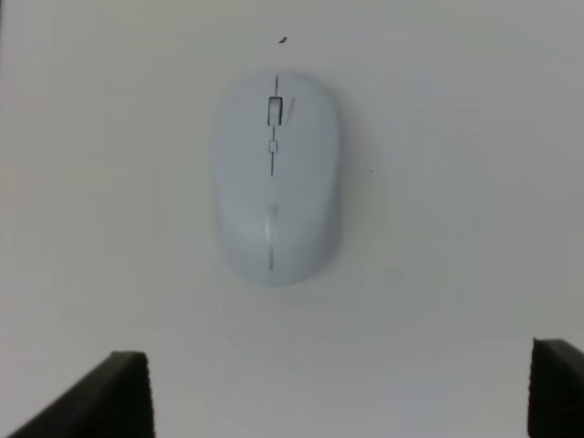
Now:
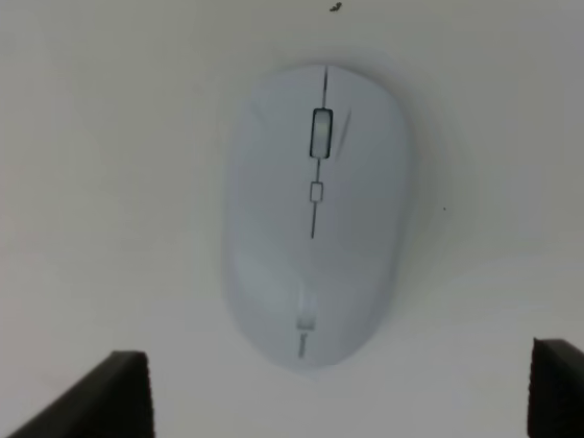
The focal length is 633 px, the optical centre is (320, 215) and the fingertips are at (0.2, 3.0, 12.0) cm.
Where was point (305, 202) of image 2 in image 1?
[265, 153]
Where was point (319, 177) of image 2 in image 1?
[275, 137]
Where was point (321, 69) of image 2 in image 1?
[273, 74]
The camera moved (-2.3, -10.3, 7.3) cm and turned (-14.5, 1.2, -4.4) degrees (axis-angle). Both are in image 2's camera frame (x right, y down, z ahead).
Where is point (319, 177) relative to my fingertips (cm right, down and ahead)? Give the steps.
Match in image 1: (275, 137)
Lens distortion: small
With the camera's turn undone = (275, 137) rotated by (14.5, -1.2, 4.4) degrees = (271, -39)
Disparity in y = -39 - 177 = -216 px
Pixels from centre = -39 - 215 = -254 px
Depth = (focal length · move down - pixels from centre · move ahead) / disparity = (633 · (-10.3) - (-254) · 7.3) / (-216) = (-6519.9 - (-1854.2)) / (-216) = -4665.7 / (-216) = 21.6 cm
Right of the camera = (x - centre x) · depth / focal length = (319 - 320) · 21.6 / 633 = 0.0 cm
Down from the camera = (y - centre y) · depth / focal length = (177 - 215) · 21.6 / 633 = -1.3 cm
Offset = (right, down, depth) - fingertips = (0.0, -1.3, 21.6) - (0.2, 3.0, 12.0) = (-0.2, -4.3, 9.6) cm
Would the fingertips close on that exact spot? no
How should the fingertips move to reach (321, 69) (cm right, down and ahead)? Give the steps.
Match in image 1: (273, 74)
Lens distortion: small
With the camera's turn undone = (273, 74) rotated by (14.5, -1.2, 4.4) degrees = (273, -113)
Disparity in y = -113 - 69 = -182 px
Pixels from centre = -113 - 215 = -328 px
Depth = (focal length · move down - pixels from centre · move ahead) / disparity = (633 · (-10.3) - (-328) · 7.3) / (-182) = (-6519.9 - (-2394.4)) / (-182) = -4125.5 / (-182) = 22.7 cm
Right of the camera = (x - centre x) · depth / focal length = (321 - 320) · 22.7 / 633 = 0.0 cm
Down from the camera = (y - centre y) · depth / focal length = (69 - 215) · 22.7 / 633 = -5.2 cm
Offset = (right, down, depth) - fingertips = (0.0, -5.2, 22.7) - (0.2, 3.0, 12.0) = (-0.2, -8.2, 10.7) cm
Would the fingertips close on that exact spot? no
